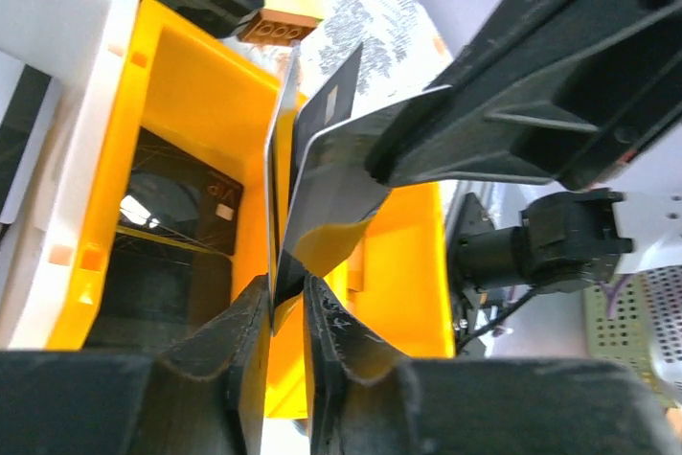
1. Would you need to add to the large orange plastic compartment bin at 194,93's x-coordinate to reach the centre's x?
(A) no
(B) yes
B
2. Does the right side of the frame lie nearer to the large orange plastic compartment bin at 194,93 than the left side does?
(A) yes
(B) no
B
